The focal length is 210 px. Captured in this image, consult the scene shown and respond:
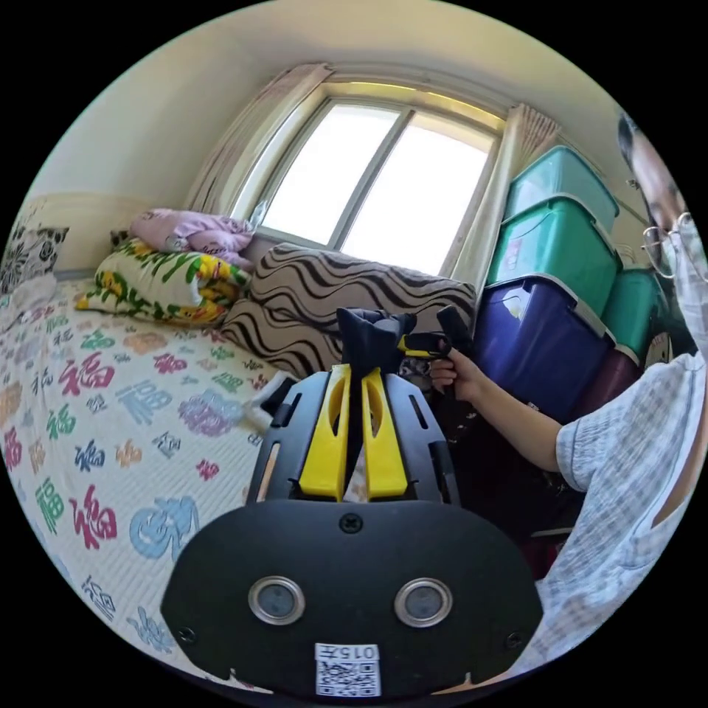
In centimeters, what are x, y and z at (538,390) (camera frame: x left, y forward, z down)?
(-54.7, 47.6, 8.8)

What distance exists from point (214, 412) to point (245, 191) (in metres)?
1.593

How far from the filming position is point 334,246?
49.37 inches

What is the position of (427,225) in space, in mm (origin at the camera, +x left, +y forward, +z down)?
(-456, 1132, -886)

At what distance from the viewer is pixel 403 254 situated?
122.0 centimetres

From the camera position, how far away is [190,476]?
1.010 ft

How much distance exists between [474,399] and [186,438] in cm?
65.1

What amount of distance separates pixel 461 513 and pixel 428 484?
1.6 centimetres

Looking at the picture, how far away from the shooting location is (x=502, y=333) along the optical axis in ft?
1.916

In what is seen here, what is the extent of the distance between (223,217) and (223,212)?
1.275 feet

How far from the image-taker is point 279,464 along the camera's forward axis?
0.067 metres

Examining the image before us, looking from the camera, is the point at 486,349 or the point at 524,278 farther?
the point at 486,349

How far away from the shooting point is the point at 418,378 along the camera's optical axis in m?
0.829

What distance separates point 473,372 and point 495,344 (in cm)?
35.9

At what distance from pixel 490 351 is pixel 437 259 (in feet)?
2.756

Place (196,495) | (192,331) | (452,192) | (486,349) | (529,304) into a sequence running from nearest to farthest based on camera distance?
(196,495), (529,304), (486,349), (192,331), (452,192)

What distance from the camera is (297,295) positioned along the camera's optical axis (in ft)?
2.900

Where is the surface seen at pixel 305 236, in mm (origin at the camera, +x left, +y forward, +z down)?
(370, 1293, -891)

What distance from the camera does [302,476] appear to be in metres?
0.063

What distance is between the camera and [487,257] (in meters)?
0.768

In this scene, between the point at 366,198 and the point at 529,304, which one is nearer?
the point at 529,304

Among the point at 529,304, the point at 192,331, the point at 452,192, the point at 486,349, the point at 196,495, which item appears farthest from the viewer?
the point at 452,192
